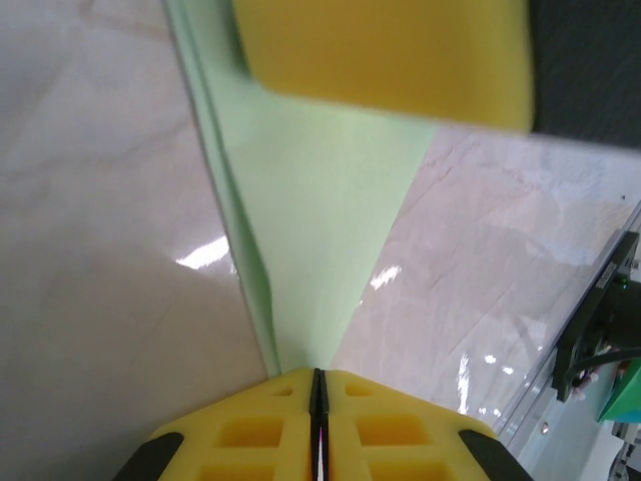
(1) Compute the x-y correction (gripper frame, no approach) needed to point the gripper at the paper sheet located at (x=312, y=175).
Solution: left by 1mm / up by 50mm
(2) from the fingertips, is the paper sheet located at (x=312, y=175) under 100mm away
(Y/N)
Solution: Y
